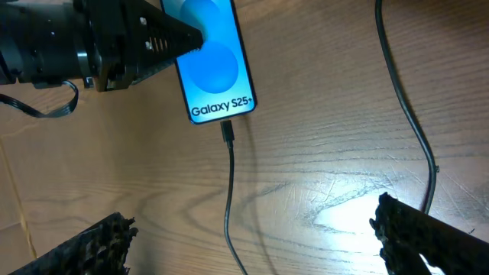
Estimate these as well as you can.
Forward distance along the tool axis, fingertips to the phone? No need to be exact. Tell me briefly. 19 centimeters or so.
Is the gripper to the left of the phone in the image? No.
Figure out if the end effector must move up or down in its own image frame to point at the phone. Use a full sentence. It has to go up to point at the phone.
